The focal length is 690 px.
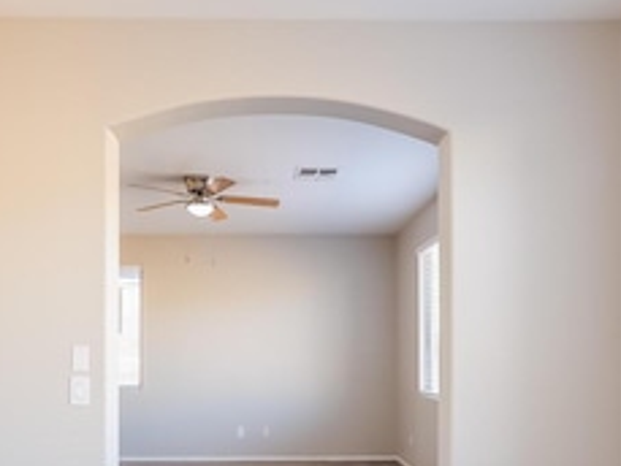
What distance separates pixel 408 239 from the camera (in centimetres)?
812

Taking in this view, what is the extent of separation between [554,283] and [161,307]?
6166 millimetres

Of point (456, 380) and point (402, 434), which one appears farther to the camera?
point (402, 434)

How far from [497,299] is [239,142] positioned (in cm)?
242

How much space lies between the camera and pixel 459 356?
9.80 feet

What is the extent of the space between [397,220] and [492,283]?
4.78 m

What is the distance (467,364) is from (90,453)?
5.45ft

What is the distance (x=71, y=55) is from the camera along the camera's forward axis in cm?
309

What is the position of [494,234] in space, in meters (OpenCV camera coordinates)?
(0.79, 0.04, 3.09)

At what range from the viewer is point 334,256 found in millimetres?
8612

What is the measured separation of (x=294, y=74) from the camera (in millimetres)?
3143

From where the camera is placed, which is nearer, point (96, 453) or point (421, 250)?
point (96, 453)

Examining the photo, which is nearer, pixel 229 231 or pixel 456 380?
pixel 456 380

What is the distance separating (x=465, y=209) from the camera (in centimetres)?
310

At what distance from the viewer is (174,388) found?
830cm

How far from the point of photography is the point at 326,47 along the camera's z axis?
10.4 ft

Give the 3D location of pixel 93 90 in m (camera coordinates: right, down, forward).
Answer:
(-0.94, -0.58, 3.07)

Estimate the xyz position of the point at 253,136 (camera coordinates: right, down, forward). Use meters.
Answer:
(-0.39, -0.59, 4.77)

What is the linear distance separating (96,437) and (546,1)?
2.60 m

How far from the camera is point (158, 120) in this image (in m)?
3.15

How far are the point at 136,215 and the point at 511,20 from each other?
5.00 m
